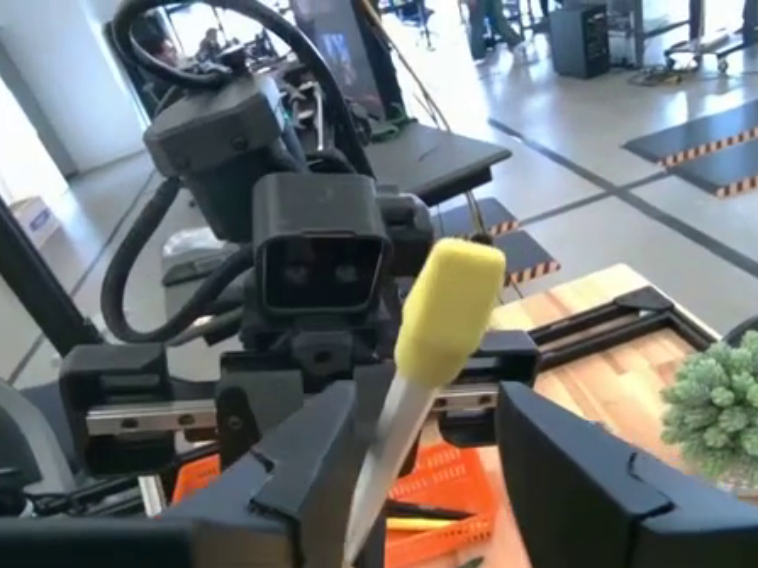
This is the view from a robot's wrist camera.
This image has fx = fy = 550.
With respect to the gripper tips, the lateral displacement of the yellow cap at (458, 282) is 0.1 in right.
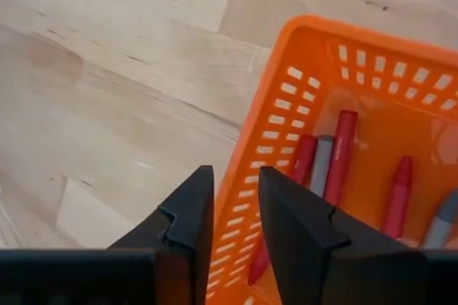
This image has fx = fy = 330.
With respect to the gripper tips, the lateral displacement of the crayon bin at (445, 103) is 3.4 in right.
